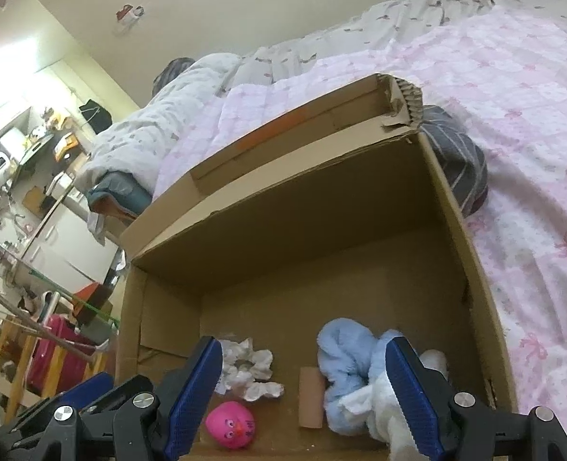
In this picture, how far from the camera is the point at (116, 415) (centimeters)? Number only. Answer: 6.1
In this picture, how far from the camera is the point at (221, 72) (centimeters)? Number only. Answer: 105.4
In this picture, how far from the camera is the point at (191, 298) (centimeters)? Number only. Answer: 32.7
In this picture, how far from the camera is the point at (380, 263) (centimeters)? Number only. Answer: 24.2
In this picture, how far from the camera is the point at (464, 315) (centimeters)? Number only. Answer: 18.0
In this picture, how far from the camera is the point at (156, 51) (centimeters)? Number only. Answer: 136.3
